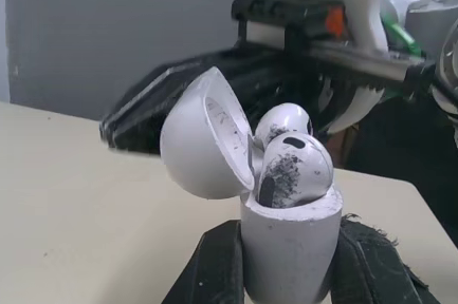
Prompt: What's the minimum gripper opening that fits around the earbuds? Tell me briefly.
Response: Best guess: 1.4 cm.

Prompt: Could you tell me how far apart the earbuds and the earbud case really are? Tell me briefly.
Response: roughly 1.6 cm

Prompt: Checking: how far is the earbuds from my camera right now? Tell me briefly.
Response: Somewhere near 7.8 cm.

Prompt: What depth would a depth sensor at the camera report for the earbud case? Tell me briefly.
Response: I'd estimate 7.9 cm.

